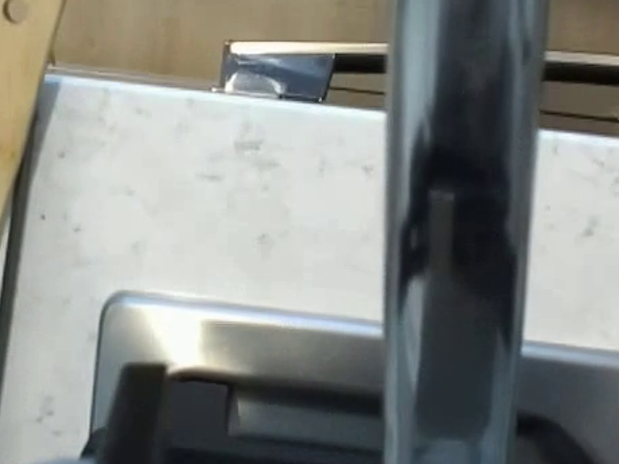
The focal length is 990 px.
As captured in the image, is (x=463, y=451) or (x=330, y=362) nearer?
(x=463, y=451)

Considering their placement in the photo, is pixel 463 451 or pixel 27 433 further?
pixel 27 433

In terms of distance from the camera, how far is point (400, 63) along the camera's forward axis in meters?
0.156

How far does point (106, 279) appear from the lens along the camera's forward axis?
0.339m

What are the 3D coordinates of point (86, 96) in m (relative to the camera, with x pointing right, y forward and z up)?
(-0.075, 0.329, 0.045)

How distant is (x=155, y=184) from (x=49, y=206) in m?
0.038

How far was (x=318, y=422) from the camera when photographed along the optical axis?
331 mm

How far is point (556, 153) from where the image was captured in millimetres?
330

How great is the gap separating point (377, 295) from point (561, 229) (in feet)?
0.212

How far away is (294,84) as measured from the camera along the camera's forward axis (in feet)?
1.145

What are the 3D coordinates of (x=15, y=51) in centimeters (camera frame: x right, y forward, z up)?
(-9.2, 30.8, 5.6)

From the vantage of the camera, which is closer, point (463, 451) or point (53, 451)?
point (463, 451)

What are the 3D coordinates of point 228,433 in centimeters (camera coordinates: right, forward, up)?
(-2.6, 30.8, -6.4)

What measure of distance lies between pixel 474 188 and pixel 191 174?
184 mm

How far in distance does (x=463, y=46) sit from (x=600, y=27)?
113.3 cm

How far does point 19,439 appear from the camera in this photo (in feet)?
1.143

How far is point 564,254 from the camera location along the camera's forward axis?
1.102 ft

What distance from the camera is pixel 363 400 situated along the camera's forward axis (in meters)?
0.337

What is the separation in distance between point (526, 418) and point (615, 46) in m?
0.974

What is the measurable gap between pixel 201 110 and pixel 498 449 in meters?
0.183

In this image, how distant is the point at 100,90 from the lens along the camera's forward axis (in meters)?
0.329
